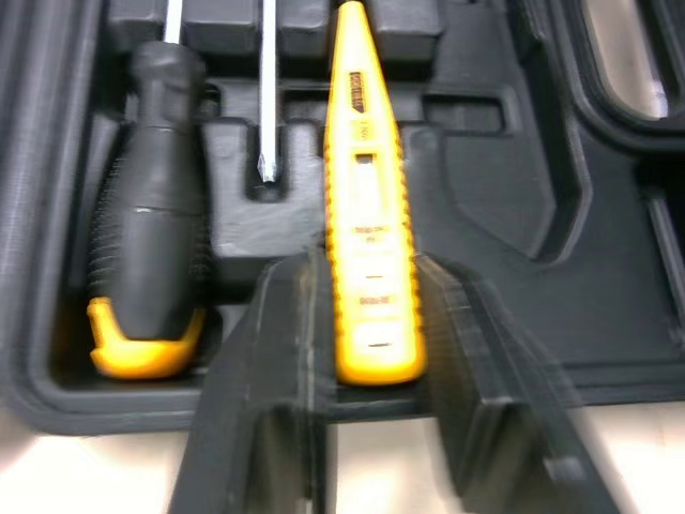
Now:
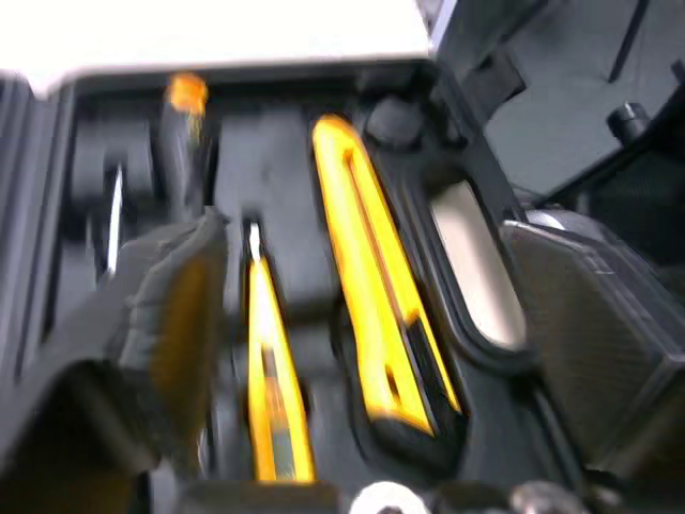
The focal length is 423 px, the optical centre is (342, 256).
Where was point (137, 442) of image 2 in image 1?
on the gripper
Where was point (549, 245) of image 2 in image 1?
on the gripper
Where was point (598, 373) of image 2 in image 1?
on the gripper
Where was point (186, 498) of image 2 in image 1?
on the gripper
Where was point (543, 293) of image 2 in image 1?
on the gripper
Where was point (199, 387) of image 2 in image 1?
on the gripper
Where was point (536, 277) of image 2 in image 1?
on the gripper
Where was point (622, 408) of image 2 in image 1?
on the gripper
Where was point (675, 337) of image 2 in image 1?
on the gripper
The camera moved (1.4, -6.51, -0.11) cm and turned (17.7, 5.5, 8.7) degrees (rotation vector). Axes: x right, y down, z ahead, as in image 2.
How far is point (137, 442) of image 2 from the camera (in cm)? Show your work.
Same point in image 1: it moves with the camera, so can't triangulate
Estimated depth ≈ 6.4 cm
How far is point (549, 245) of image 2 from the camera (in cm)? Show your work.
Same point in image 1: it moves with the camera, so can't triangulate
Estimated depth ≈ 8.2 cm
